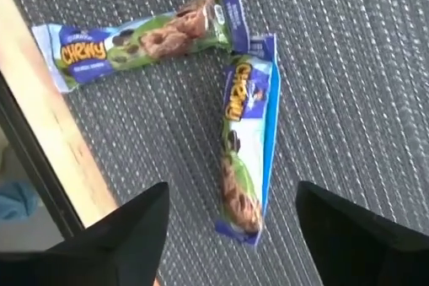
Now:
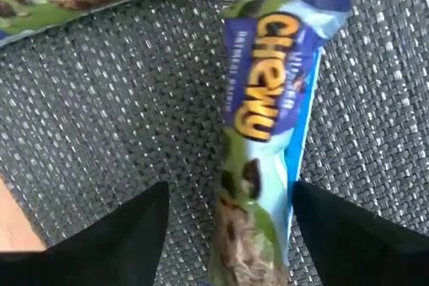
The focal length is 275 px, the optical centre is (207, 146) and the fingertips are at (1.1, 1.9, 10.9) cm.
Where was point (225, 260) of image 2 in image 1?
[223, 192]
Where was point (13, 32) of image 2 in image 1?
[118, 69]
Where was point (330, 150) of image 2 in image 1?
[293, 137]
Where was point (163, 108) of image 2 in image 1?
[197, 112]
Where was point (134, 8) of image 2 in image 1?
[183, 56]
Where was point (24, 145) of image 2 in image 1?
[109, 134]
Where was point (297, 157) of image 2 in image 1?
[272, 139]
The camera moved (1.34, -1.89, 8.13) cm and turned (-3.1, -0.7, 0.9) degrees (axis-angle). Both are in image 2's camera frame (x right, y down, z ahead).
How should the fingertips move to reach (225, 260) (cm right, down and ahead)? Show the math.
Same point in image 1: (223, 192)
Lens distortion: small
Corrected for the turn = (223, 192) rotated by (3.1, 0.7, -0.9) degrees = (227, 177)
Shift in y = 177 - 260 = -83 px
Pixels from centre = 177 - 146 = 31 px
Depth = (focal length * move down - pixels from centre * move ahead) / shift = (275 * (-1.89) - 31 * 8.13) / (-83) = (-519.75 - 252.03) / (-83) = -771.78 / (-83) = 9.3 cm
Right of the camera = (x - centre x) * depth / focal length = (225 - 207) * 9.3 / 275 = 0.6 cm
Down from the camera = (y - centre y) * depth / focal length = (260 - 146) * 9.3 / 275 = 3.9 cm
From the fingertips = (right, down, depth) - fingertips = (0.6, 3.9, 9.3) - (1.1, 1.9, 10.9) = (-0.5, 2.0, -1.6) cm
Between the fingers? maybe
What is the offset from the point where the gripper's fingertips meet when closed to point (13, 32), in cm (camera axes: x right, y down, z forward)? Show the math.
Same point in image 1: (118, 69)
Lens distortion: small
Corrected for the turn = (118, 69) rotated by (3.1, 0.7, -0.9) degrees = (119, 54)
Shift in x = 119 - 13 = 106 px
Pixels from centre = 119 - 207 = -88 px
Depth = (focal length * move right - pixels from centre * move ahead) / shift = (275 * 1.34 - (-88) * 8.13) / 106 = (368.5 - (-715.44)) / 106 = 1083.94 / 106 = 10.2 cm
Right of the camera = (x - centre x) * depth / focal length = (13 - 207) * 10.2 / 275 = -7.2 cm
Down from the camera = (y - centre y) * depth / focal length = (32 - 146) * 10.2 / 275 = -4.2 cm
From the fingertips = (right, down, depth) - fingertips = (-7.2, -4.2, 10.2) - (1.1, 1.9, 10.9) = (-8.3, -6.1, -0.7) cm
Between the fingers? no
